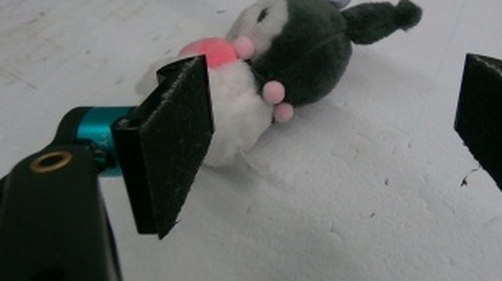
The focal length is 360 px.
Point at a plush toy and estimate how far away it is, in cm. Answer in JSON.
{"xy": [278, 61], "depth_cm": 15.5}
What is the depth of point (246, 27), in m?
0.16
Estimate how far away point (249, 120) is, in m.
0.15
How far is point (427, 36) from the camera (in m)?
0.25
